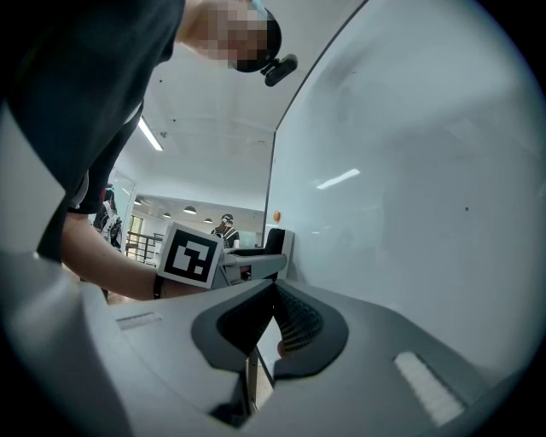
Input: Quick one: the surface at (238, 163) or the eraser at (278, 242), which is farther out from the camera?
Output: the surface at (238, 163)
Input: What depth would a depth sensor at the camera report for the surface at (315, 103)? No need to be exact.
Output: 0.2 m
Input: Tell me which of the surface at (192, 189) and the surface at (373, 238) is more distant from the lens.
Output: the surface at (192, 189)
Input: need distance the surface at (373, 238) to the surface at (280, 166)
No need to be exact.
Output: 0.4 m
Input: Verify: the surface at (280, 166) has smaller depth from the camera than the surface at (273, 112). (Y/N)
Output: Y
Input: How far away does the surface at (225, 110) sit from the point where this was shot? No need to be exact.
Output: 2.2 m
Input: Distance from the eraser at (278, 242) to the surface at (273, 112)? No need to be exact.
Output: 2.9 m
